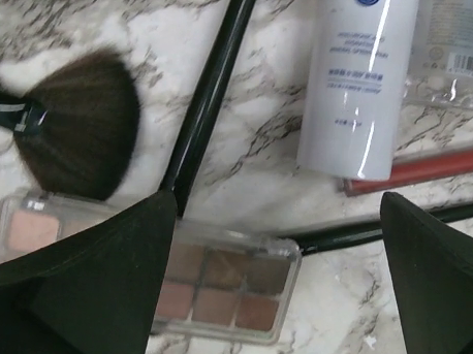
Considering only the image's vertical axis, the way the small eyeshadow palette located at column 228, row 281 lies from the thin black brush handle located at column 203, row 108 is down.
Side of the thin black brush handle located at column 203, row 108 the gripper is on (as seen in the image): right
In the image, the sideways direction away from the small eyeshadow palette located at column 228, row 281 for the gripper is right.
